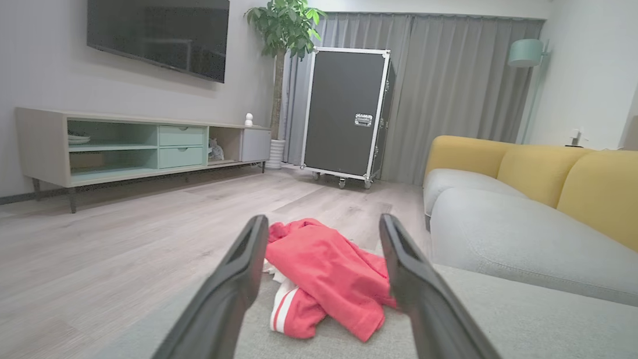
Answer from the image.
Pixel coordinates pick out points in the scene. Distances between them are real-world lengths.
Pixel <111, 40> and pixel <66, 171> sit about 2.8ft from each other.
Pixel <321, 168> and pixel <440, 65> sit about 6.6ft from each other.
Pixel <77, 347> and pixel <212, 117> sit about 7.8ft from each other.
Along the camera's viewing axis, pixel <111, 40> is 5.6ft out.
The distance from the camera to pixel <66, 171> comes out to 4.5ft.
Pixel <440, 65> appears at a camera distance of 11.4ft.
